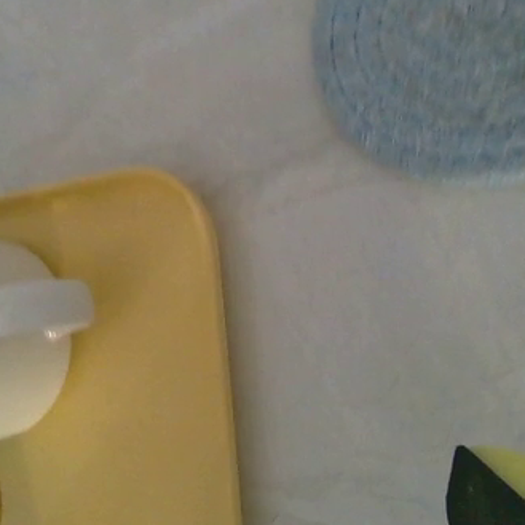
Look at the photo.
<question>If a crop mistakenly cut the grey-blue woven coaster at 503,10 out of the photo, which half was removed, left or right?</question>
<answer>right</answer>
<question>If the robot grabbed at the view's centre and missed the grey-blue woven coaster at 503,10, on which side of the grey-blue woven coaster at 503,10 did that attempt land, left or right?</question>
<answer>left</answer>
